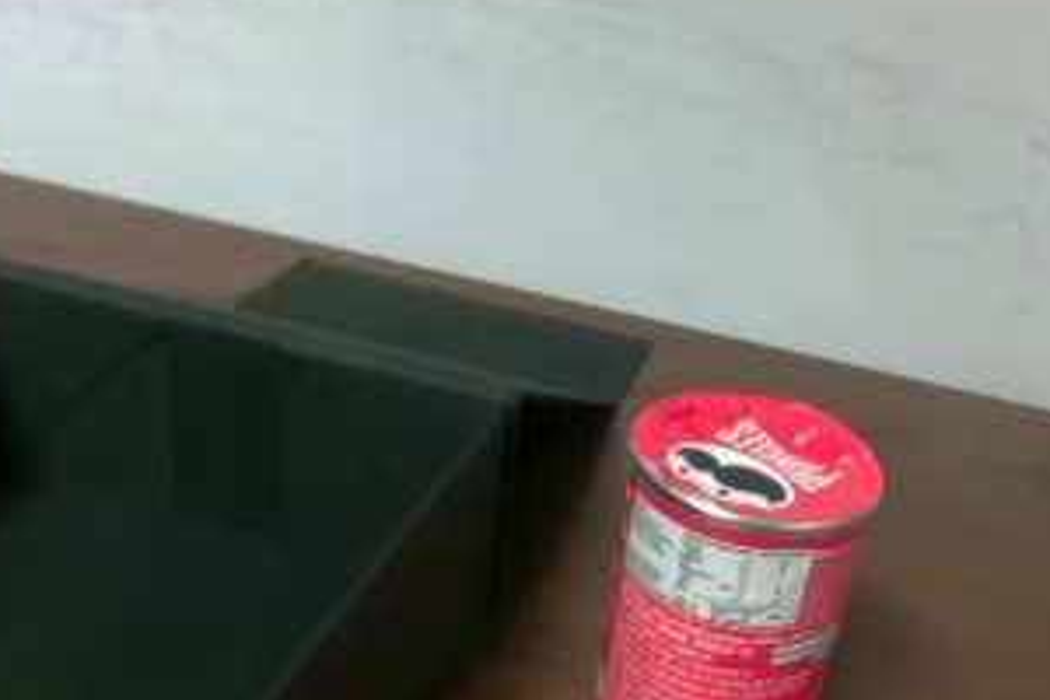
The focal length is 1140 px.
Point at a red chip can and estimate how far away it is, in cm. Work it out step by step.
Pixel: (757, 484)
Endpoints: (618, 585), (840, 614)
Size in the image = √((840 - 618)² + (614 - 585)²) = 224 px
Physical size ≈ 6.1 cm
Depth = focal length · physical size / size in the image = 1140 · 6.1 / 224 = 31.0 cm
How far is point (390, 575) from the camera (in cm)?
27.3
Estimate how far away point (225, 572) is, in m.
0.382
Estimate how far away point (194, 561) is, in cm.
38.5
